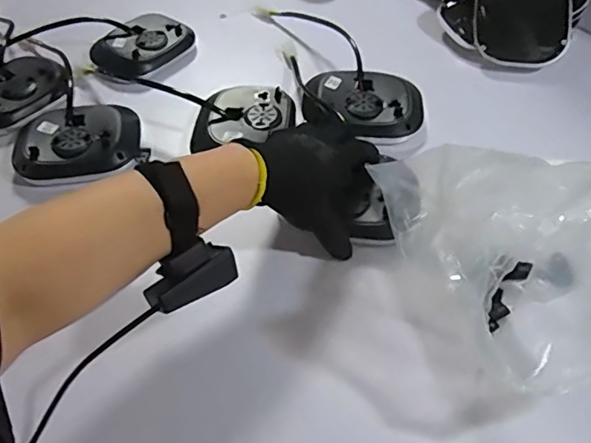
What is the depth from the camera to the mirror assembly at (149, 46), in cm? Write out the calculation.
Opposite edges: (99, 71), (182, 22)
Real span across the line of sight ≈ 13.5 cm
Span in the image = sqrt((182 - 99)^2 + (71 - 22)^2) = 96 px
Focal length ≈ 530 px
Depth = focal length * real span / span in the image = 530 * 13.5 / 96 = 74.5 cm
